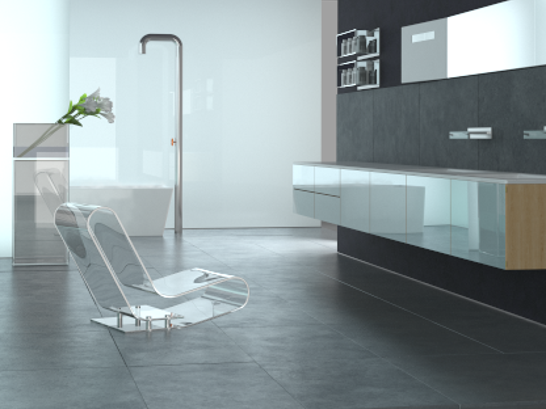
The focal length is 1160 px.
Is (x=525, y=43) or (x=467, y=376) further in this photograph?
(x=525, y=43)

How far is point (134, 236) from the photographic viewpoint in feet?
52.0

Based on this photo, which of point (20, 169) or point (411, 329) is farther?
point (20, 169)

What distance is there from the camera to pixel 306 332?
8.11m

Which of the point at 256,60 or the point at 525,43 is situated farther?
the point at 256,60

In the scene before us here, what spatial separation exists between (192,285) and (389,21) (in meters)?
4.49

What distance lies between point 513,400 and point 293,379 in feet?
3.98

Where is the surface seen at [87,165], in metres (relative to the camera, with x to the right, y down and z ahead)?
(-2.70, -0.56, 16.84)

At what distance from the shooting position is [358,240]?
12874 mm

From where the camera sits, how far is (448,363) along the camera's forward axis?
23.0 feet

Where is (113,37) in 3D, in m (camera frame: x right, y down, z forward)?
(-2.33, -2.44, 16.81)

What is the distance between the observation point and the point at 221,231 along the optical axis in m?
16.8

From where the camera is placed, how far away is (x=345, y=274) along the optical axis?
11528 mm

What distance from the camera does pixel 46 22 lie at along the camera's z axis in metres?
12.9

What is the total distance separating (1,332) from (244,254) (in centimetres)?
561

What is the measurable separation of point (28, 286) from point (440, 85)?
411 centimetres

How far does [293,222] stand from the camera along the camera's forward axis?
17.6 meters

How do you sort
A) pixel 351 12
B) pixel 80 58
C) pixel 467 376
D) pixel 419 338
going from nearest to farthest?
1. pixel 467 376
2. pixel 419 338
3. pixel 351 12
4. pixel 80 58

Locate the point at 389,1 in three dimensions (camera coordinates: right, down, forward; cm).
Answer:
(118, -206, 1172)

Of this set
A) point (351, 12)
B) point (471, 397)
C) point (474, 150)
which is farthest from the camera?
point (351, 12)

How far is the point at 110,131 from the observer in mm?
16880

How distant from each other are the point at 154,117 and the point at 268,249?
3.85m

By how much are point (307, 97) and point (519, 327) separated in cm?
952
